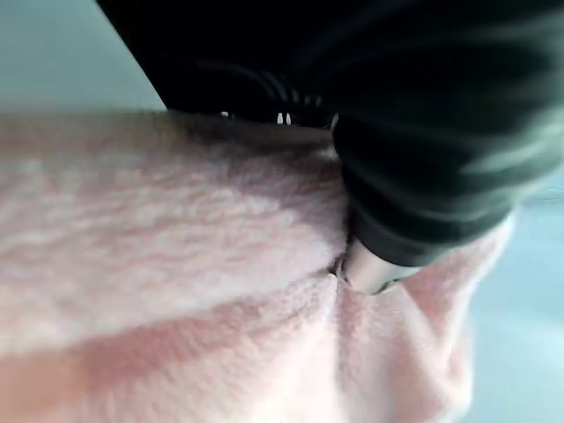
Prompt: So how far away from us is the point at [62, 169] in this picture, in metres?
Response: 0.080 metres or so.

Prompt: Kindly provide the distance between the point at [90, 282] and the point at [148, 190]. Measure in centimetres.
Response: approx 3.2 centimetres

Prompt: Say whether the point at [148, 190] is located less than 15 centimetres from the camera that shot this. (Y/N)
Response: Y

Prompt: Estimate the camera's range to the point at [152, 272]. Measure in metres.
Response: It's about 0.086 metres away.

